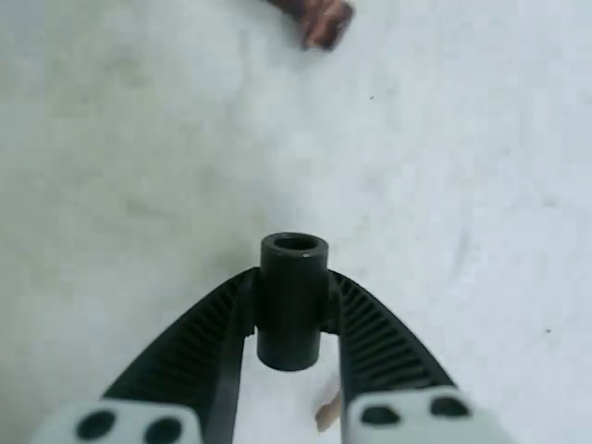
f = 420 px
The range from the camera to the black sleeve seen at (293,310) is 11.6 cm.
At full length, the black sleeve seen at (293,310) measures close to 4.1 cm.
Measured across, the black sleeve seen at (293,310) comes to 1.9 cm.
